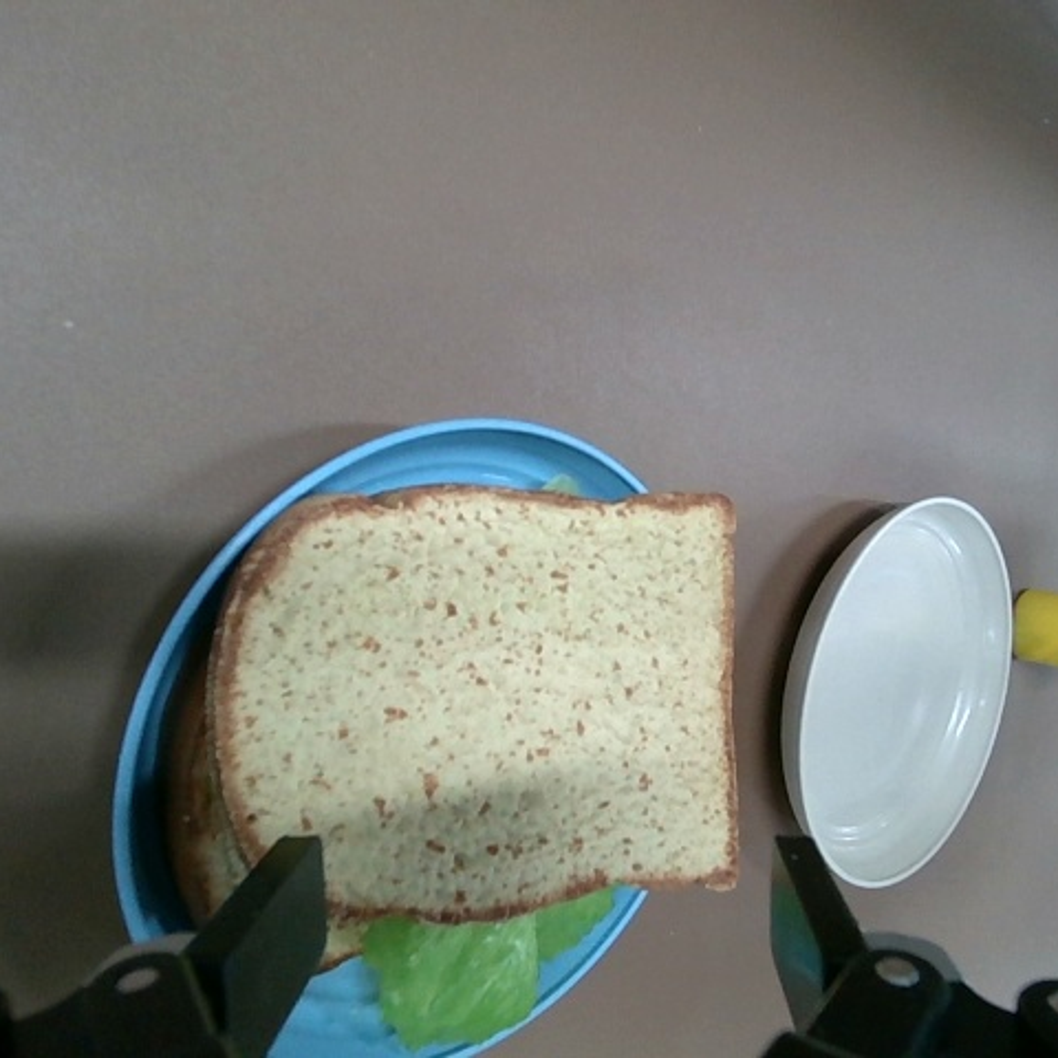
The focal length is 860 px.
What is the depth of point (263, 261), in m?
0.226
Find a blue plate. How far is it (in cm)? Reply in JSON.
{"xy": [510, 452], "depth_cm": 26.6}
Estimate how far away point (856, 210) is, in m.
0.393
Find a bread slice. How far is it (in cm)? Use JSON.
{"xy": [470, 684], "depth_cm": 21.9}
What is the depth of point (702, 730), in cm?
24.6
